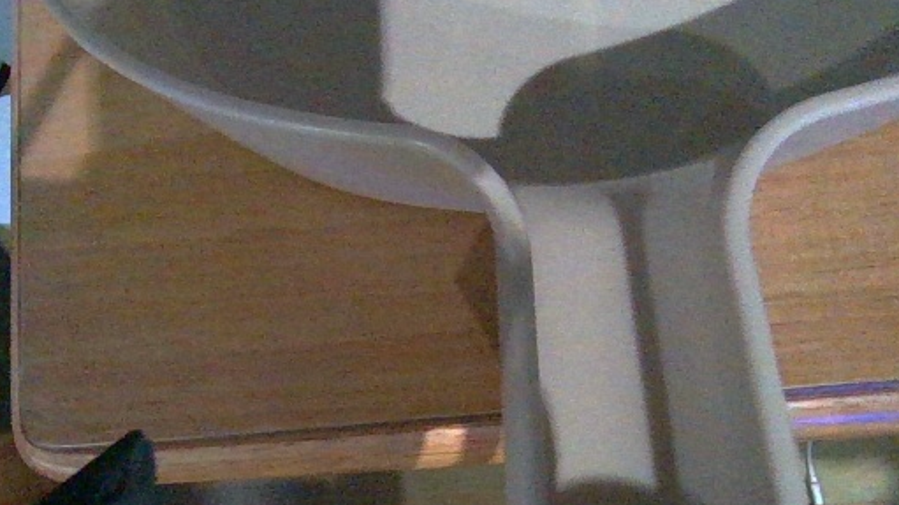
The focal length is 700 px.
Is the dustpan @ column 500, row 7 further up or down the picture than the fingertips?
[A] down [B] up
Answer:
[B]
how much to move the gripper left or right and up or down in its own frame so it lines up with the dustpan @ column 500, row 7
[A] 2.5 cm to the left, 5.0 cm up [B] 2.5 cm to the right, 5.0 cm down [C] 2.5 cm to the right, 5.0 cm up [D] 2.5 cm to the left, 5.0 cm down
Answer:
[C]
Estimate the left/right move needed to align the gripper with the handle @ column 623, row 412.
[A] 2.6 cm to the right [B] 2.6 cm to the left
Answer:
[A]
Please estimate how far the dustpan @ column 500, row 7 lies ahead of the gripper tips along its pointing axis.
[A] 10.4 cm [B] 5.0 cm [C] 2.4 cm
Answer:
[A]
